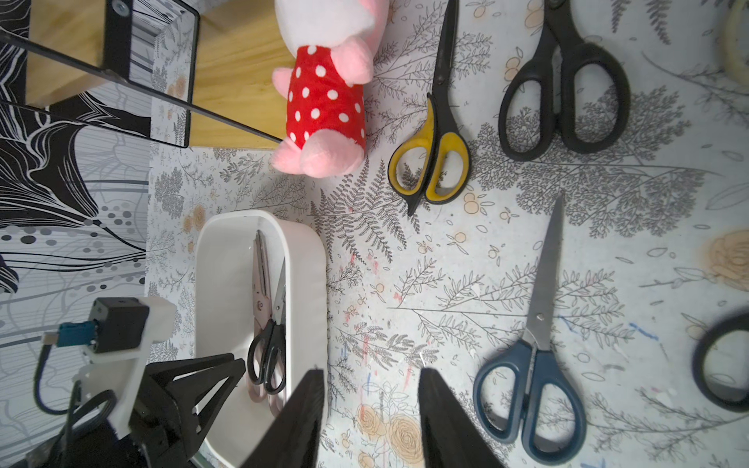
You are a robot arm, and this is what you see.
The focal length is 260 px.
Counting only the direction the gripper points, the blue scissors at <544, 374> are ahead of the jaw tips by 2.3 inches.
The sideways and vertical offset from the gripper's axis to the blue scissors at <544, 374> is 4.6 inches to the right and 2.8 inches down.
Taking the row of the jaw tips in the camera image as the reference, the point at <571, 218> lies above it.
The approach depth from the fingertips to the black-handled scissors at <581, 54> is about 5.4 inches.
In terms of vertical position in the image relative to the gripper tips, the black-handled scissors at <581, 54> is further up.
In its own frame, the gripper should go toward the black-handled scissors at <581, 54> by 5.3 inches to the right and 4.3 inches up.
